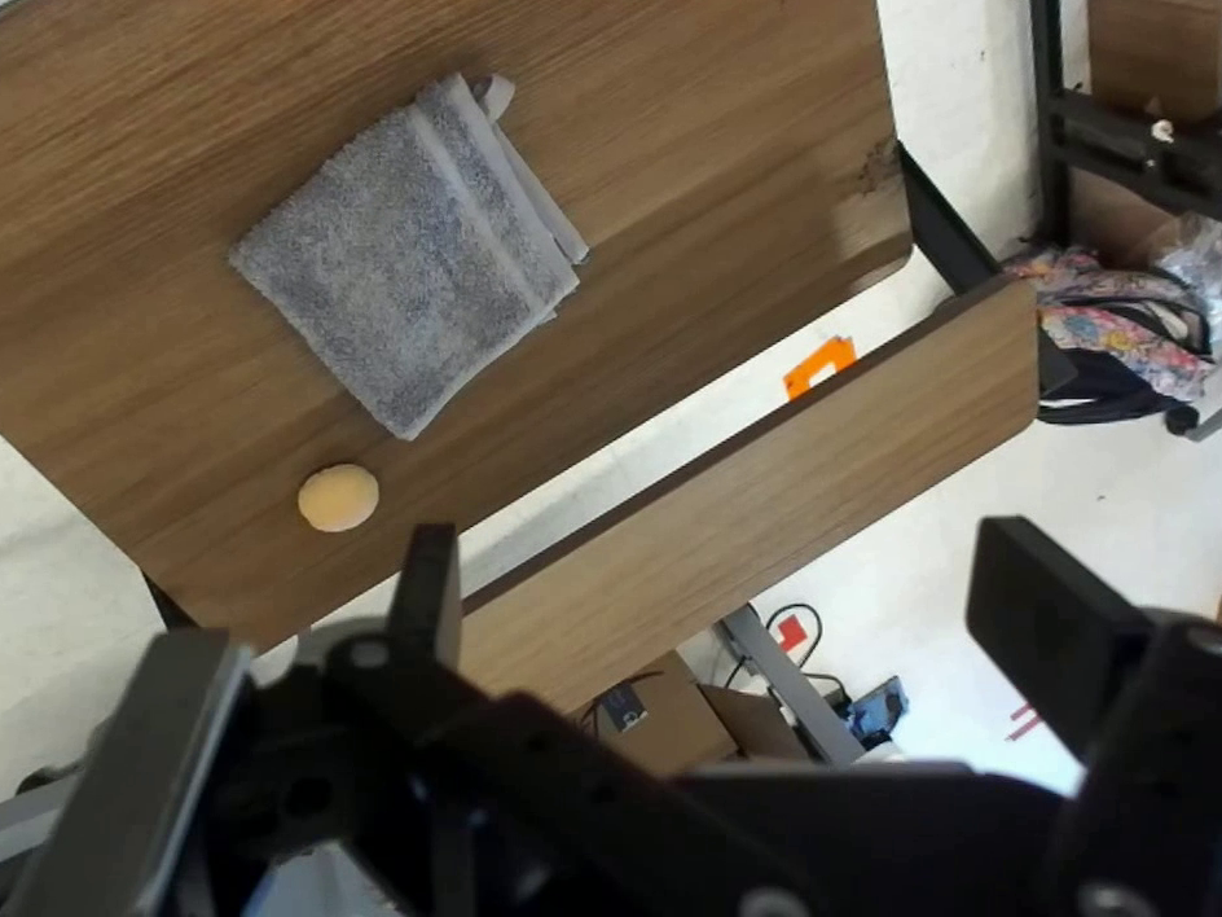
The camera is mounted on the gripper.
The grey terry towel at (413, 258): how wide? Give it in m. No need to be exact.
0.18
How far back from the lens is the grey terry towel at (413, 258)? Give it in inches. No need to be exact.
23
